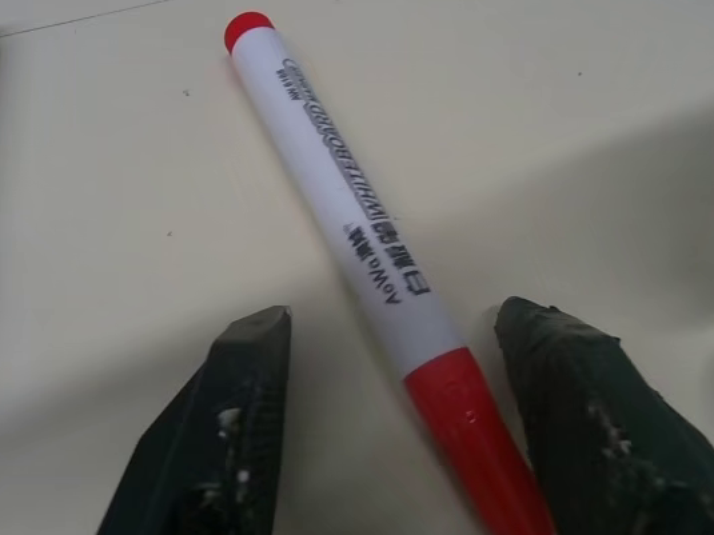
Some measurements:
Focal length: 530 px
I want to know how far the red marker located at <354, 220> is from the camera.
11 cm

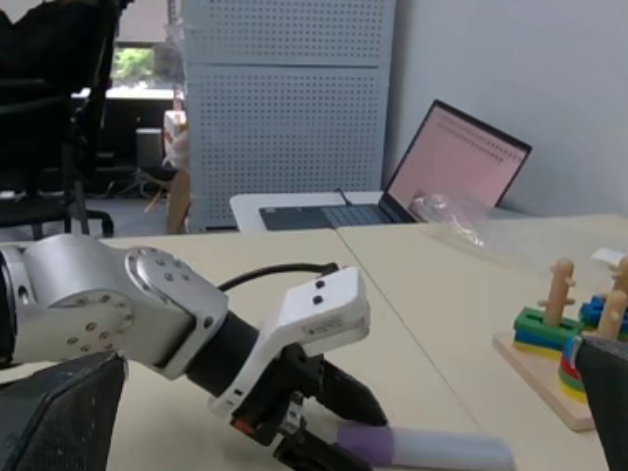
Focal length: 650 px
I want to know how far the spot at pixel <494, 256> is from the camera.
74 cm

